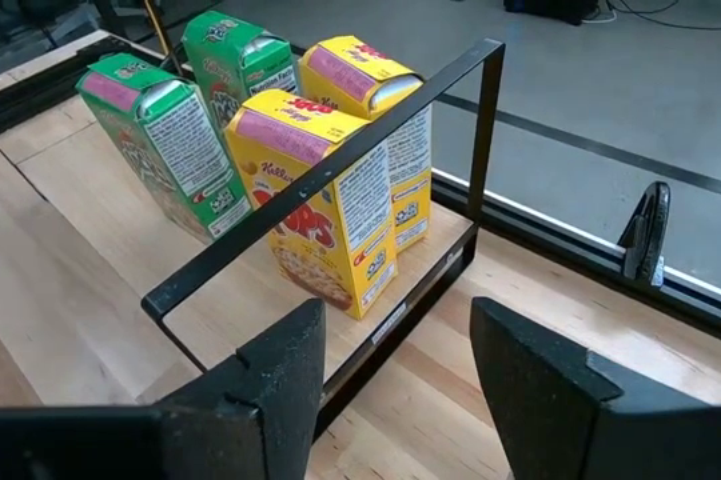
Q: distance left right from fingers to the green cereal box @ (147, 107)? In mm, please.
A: Left: 128 mm.
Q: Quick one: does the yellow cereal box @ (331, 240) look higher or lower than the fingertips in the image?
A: Higher.
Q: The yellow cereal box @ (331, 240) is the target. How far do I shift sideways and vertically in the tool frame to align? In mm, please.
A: Left: 26 mm, down: 23 mm.
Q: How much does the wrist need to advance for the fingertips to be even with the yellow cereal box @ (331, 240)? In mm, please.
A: 115 mm.
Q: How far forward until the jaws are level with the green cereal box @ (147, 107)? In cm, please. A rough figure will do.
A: 15 cm.
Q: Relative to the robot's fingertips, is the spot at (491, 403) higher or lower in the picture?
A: Lower.
